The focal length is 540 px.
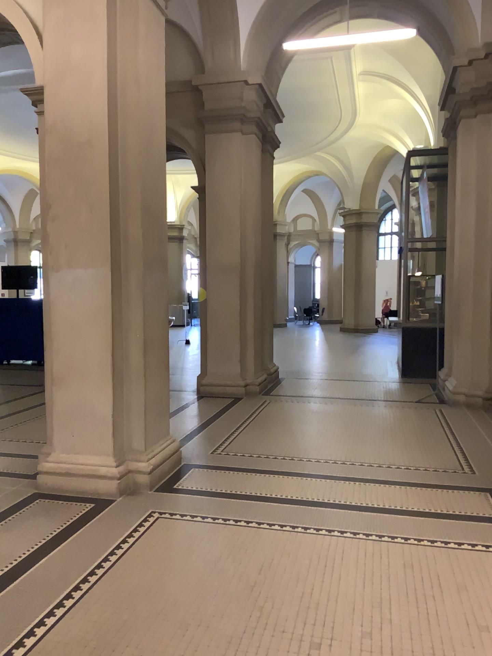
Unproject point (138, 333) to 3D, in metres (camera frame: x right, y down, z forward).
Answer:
(-0.85, 0.10, 4.32)

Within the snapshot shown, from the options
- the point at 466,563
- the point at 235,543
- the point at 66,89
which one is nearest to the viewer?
the point at 466,563

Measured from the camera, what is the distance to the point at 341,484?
4.43 m

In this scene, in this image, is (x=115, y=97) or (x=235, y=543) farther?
(x=115, y=97)

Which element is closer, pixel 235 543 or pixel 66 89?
pixel 235 543

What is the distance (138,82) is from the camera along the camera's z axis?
13.9 ft

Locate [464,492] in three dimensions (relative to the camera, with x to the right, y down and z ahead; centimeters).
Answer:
(171, 134, 426)

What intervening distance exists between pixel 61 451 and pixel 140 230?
1859 millimetres

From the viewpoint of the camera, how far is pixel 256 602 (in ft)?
9.00

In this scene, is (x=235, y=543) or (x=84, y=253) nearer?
(x=235, y=543)

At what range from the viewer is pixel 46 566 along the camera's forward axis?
121 inches

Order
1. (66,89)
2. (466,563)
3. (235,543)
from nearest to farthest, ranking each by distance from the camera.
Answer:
1. (466,563)
2. (235,543)
3. (66,89)

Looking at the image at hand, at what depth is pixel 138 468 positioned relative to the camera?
4.30 meters

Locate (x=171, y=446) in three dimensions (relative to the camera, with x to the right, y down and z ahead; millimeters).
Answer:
(-629, 1073, 4676)

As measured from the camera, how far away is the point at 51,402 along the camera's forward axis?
14.3 feet

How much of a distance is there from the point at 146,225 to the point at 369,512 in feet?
8.90

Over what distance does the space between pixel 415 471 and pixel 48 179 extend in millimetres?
3838

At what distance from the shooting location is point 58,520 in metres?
3.75

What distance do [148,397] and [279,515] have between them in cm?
140

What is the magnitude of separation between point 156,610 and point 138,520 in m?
1.10

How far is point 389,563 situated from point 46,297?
312 centimetres

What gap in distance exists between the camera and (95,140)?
4.16 metres

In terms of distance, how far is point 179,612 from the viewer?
265cm
